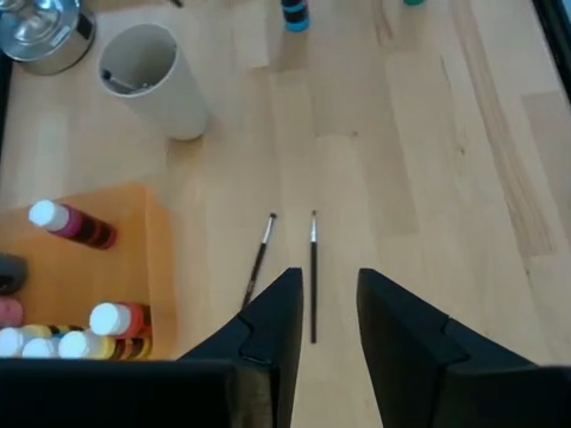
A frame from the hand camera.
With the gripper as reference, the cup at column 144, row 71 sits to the left.
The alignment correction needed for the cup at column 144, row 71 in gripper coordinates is 17.2 cm to the left and 6.3 cm up.
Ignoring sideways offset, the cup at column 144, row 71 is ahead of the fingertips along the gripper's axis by 34.7 cm.
